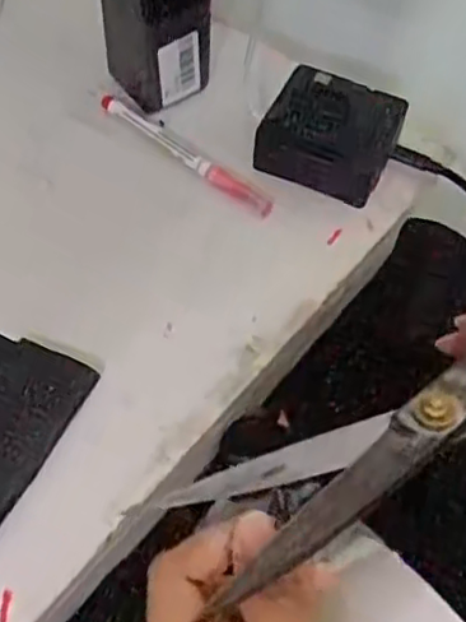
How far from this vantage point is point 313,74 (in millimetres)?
481

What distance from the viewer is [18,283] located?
0.432 metres

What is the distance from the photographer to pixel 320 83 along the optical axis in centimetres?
47.6

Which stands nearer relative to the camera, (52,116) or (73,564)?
(73,564)

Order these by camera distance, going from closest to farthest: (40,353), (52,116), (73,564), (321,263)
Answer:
(73,564) → (40,353) → (321,263) → (52,116)

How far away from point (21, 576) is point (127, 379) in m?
0.105

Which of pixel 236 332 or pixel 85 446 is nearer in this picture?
pixel 85 446

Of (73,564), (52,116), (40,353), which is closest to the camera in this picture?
(73,564)

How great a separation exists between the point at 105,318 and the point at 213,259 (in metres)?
0.071

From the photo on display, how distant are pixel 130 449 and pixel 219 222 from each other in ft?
0.475

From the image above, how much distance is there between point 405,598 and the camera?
0.283 meters

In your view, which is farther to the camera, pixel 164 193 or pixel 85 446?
pixel 164 193

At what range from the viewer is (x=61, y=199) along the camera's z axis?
472 millimetres

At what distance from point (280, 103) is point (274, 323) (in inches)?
5.29

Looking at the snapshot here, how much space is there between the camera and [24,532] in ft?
1.206

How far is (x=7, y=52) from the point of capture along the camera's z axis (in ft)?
1.759

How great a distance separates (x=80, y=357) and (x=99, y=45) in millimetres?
230

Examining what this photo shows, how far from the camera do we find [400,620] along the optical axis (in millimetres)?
281

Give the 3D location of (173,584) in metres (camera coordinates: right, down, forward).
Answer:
(-0.020, 0.089, 0.264)

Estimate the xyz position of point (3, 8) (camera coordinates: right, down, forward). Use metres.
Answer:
(-0.168, -0.221, 0.547)

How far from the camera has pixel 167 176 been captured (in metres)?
0.475

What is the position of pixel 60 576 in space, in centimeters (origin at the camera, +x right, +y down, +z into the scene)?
(-7.8, 11.9, 36.1)

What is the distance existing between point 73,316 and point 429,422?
0.211 m
